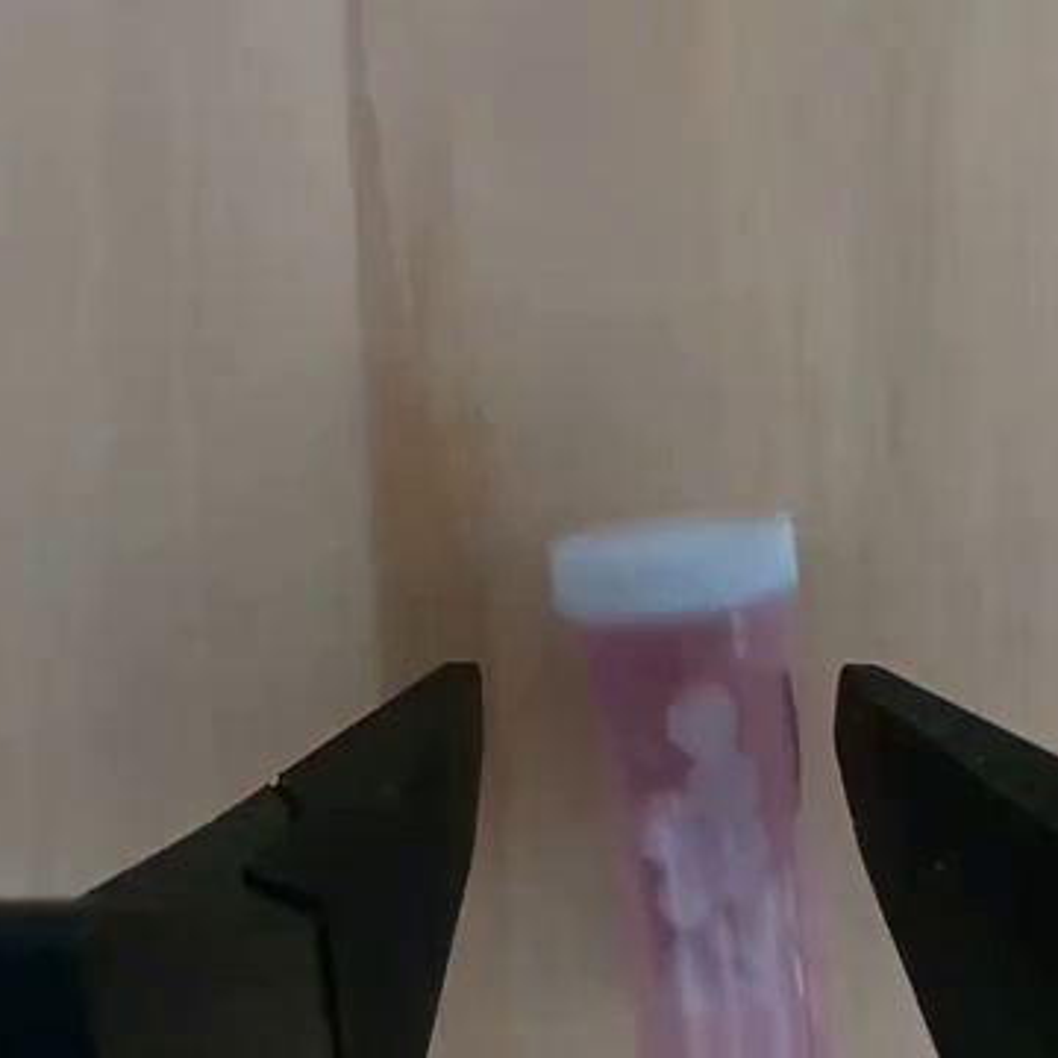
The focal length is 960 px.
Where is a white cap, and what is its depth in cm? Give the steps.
Location: (677, 568)
Endpoints: (669, 521), (679, 615)
Size in pixels = sqrt((679 - 669)**2 + (615 - 521)**2) = 95 px
Physical size ~ 1.1 cm
Depth = focal length * physical size / size in pixels = 960 * 1.1 / 95 = 11.1 cm
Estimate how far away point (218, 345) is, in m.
0.112
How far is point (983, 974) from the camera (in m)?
0.076
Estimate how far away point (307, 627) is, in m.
0.115
